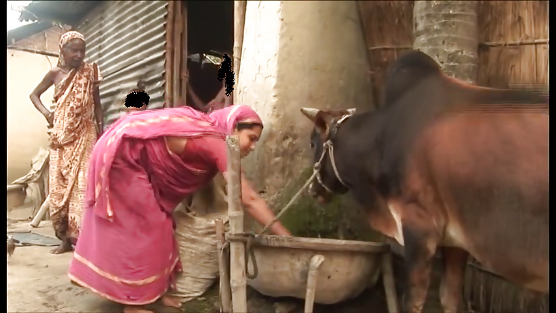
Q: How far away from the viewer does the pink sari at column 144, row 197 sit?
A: 11.8 ft
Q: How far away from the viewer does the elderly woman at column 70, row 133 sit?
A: 12.6 ft
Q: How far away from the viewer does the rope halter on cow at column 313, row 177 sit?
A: 12.4 ft
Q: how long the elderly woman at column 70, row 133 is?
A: 4.3 ft
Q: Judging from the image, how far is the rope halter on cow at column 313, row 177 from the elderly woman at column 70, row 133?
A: 4.8 ft
